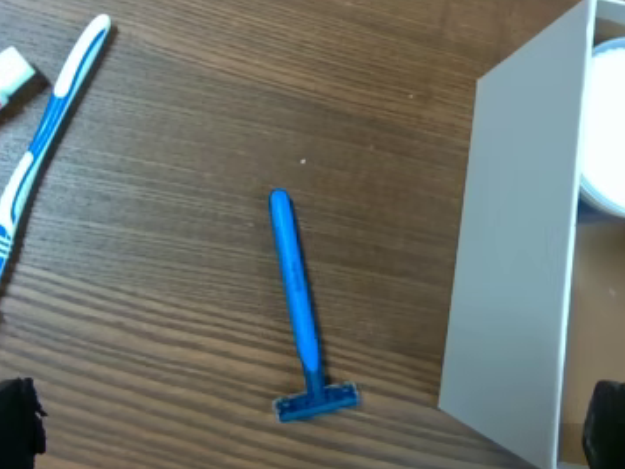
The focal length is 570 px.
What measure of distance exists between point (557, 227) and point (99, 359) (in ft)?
0.708

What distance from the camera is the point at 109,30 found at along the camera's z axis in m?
0.291

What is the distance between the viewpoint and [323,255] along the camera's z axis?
0.982 ft

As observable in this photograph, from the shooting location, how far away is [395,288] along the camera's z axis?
0.304 metres

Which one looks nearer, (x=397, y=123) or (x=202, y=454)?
(x=202, y=454)

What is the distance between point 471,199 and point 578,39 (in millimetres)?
102

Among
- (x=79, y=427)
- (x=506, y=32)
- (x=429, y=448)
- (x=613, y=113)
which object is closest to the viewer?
(x=613, y=113)

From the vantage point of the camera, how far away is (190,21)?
0.298 metres

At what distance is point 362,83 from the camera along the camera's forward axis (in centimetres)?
31.0

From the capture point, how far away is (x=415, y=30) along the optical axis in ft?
1.043

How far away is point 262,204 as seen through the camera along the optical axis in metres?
0.296

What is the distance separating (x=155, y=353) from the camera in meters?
0.282

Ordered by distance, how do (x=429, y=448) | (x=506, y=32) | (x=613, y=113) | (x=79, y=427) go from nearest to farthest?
(x=613, y=113)
(x=79, y=427)
(x=429, y=448)
(x=506, y=32)

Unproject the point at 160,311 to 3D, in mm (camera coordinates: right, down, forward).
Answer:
(-75, 38, 284)

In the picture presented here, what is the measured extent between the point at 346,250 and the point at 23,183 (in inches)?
6.39

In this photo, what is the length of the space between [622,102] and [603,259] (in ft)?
0.370

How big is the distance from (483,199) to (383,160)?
5.7cm

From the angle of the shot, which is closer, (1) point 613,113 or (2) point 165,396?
(1) point 613,113

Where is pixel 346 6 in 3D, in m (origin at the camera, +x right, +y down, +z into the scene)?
(0.019, -0.128, 0.312)

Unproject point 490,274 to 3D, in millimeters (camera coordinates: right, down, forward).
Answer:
(84, 19, 269)

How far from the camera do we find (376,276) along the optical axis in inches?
11.92

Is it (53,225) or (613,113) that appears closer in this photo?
(613,113)

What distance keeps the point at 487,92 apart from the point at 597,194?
0.309 ft
